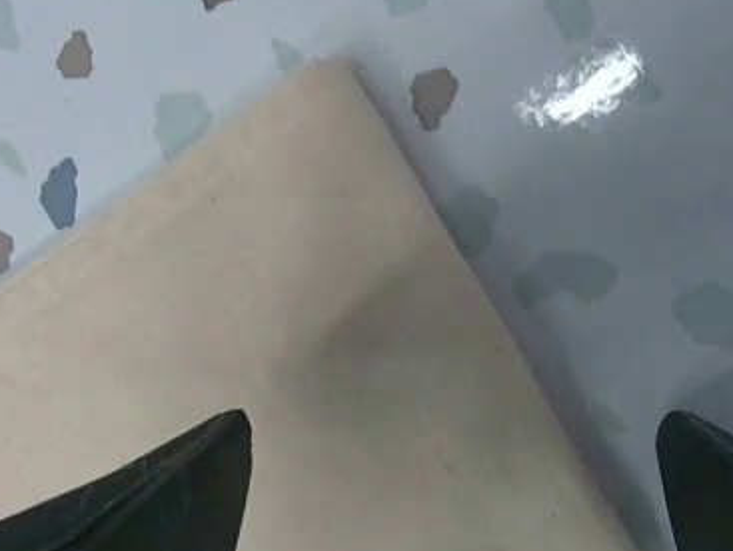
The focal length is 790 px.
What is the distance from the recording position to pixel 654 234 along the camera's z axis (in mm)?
135

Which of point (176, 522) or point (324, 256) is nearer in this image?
point (176, 522)

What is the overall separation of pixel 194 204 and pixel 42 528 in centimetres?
8.6

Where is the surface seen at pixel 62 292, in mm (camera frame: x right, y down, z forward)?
(-67, 4, 185)

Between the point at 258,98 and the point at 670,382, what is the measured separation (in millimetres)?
94

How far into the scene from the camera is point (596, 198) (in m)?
0.137

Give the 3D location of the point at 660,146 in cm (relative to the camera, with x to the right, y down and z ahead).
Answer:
(5.0, -2.2, 13.1)

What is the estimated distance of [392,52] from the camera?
144mm

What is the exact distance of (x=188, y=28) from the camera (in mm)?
156

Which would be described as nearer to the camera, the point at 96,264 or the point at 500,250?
the point at 500,250

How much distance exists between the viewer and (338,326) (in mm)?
162

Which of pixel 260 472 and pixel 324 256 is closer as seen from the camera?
pixel 324 256

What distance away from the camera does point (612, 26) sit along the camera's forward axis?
0.423 feet

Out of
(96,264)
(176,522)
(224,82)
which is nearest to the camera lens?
(176,522)

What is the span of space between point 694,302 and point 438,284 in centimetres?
4.8

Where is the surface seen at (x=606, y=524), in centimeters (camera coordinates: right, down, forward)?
(4.9, 5.1, 15.3)

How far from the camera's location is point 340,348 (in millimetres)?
163

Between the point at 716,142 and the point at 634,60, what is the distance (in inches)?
0.76

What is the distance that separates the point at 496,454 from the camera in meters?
0.157

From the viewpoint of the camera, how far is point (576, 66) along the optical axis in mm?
133

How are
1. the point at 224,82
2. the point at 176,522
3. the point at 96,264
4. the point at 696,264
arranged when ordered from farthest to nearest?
the point at 96,264 → the point at 224,82 → the point at 696,264 → the point at 176,522

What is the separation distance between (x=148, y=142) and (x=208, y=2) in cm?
3.1

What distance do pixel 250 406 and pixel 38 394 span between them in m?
0.057
